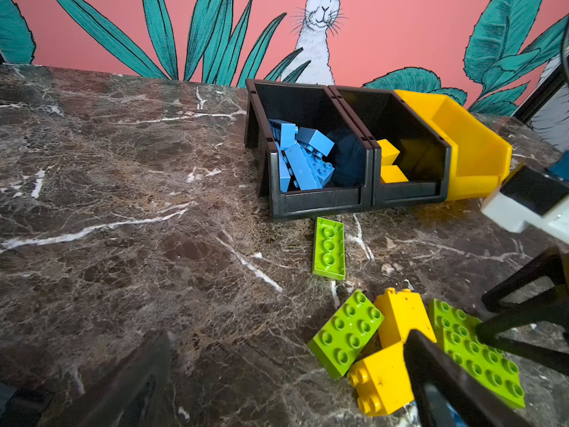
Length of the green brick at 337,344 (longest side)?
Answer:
6.5 cm.
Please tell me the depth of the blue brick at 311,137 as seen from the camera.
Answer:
30.4 cm.
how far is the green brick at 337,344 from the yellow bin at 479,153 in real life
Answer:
37.0 cm.
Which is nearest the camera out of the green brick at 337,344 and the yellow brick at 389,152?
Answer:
The green brick.
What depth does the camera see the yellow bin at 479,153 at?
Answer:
37.5 cm.
